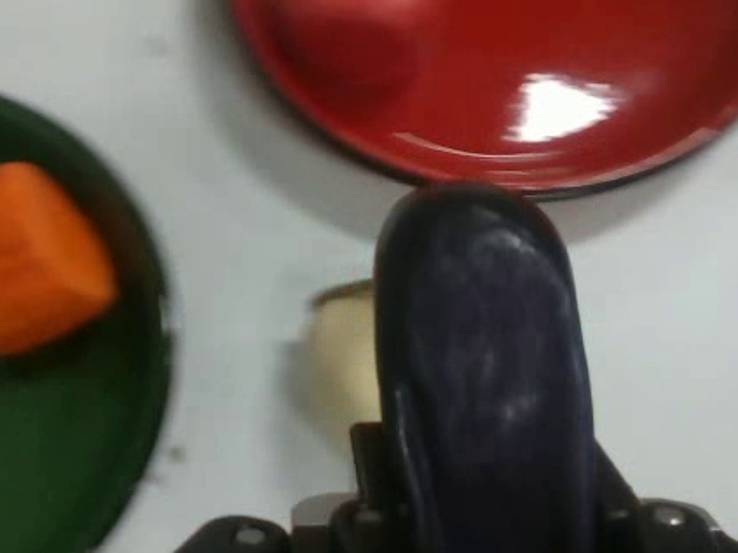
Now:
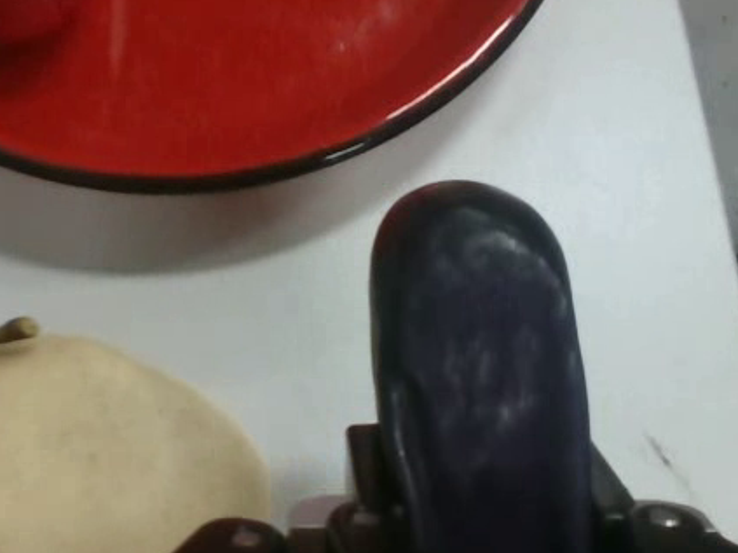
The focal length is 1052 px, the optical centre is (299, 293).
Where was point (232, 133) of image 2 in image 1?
[519, 163]
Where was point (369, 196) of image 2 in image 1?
[615, 218]
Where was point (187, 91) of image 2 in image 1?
[487, 129]
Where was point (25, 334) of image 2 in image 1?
hidden
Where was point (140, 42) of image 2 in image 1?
[455, 91]
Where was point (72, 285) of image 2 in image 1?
hidden
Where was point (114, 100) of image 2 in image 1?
[434, 131]
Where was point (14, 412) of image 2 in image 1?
hidden
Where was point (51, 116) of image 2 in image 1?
[391, 138]
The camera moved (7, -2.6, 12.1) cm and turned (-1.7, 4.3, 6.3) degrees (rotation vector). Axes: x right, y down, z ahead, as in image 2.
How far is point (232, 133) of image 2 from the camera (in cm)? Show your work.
In image 1: (519, 163)
Lens distortion: small
With the camera's turn undone = (519, 163) rotated by (1.7, -4.3, -6.3) degrees = (422, 114)
Shift in x = 422 - 232 = 190 px
Pixels from centre = 422 - 299 = 123 px
Depth = (focal length * move right - pixels from centre * move ahead) / shift = (1052 * 7 - 123 * 12.1) / 190 = (7364 - 1488.3) / 190 = 5875.7 / 190 = 30.9 cm
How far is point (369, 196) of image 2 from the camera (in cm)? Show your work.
In image 1: (615, 218)
Lens distortion: small
With the camera's turn undone = (615, 218) rotated by (1.7, -4.3, -6.3) degrees = (520, 159)
Shift in x = 520 - 369 = 151 px
Pixels from centre = 520 - 299 = 221 px
Depth = (focal length * move right - pixels from centre * move ahead) / shift = (1052 * 7 - 221 * 12.1) / 151 = (7364 - 2674.1) / 151 = 4689.9 / 151 = 31.1 cm
